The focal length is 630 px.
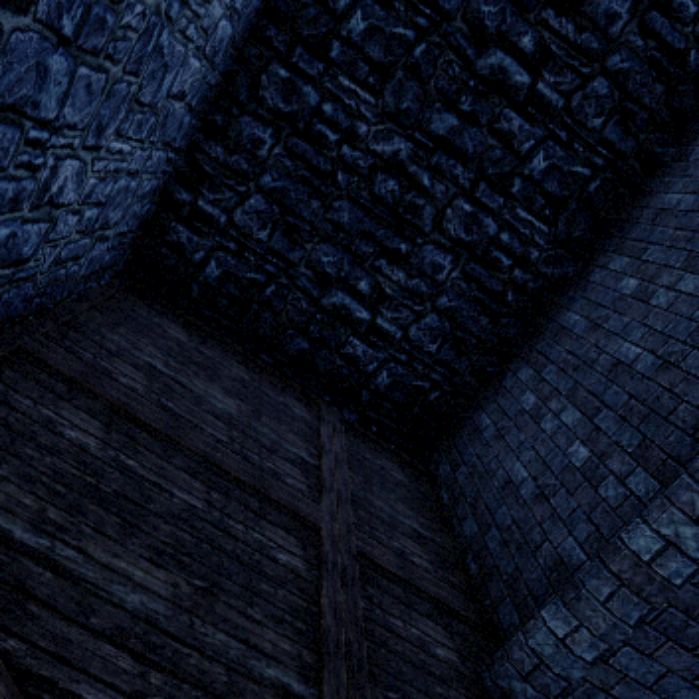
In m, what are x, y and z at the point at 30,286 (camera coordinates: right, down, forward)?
(-2.49, -0.48, 4.79)

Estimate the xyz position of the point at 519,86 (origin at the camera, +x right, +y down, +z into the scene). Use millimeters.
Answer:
(1815, -2843, 8016)

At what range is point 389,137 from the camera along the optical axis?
793cm

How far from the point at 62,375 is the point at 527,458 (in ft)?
15.0

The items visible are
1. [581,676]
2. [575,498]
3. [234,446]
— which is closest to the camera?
[581,676]

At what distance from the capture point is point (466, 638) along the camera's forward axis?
15.9ft

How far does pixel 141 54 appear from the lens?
180 inches

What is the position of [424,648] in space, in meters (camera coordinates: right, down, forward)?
(0.53, 2.13, 4.32)

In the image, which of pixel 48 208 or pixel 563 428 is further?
pixel 563 428

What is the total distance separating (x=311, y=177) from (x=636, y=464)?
473 centimetres

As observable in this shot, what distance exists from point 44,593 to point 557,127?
299 inches

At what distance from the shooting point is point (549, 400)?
7.02m

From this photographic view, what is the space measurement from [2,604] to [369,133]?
670cm

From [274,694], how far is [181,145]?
5989 millimetres

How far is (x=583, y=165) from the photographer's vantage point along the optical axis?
27.2ft

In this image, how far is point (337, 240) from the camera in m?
8.06

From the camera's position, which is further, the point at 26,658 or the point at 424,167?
the point at 424,167

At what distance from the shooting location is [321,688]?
3.19 meters

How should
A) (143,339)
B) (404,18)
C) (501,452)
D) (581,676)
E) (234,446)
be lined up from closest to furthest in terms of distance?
(581,676) < (234,446) < (143,339) < (501,452) < (404,18)

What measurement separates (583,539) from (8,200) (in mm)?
4766

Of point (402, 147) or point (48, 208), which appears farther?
point (402, 147)

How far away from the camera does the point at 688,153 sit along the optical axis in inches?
313

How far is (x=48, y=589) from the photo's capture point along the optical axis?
2.63 m
